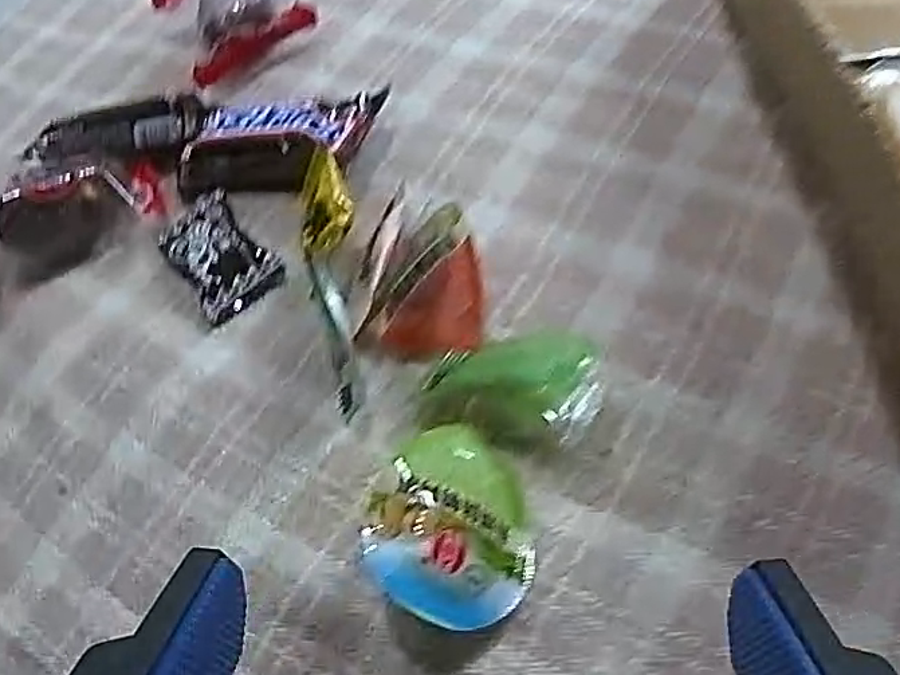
Q1. After a horizontal mirror of the image, is the green-lidded cup snack found to the right or left of the black patterned packet at x=220, y=262?
A1. left

Q2. Does the red-ended packet at x=242, y=22 appear somewhere other than right of the photo's centre?
A2. yes

Q3. Coming at the red-ended packet at x=242, y=22 from the same side as the green-lidded cup snack: is that the left or right in the camera image?
A3. right

Q4. If a second camera were placed far out along the first camera's view direction, facing back at it, which object would it see as closer, the green-lidded cup snack or the red-ended packet at x=242, y=22?
A4. the red-ended packet

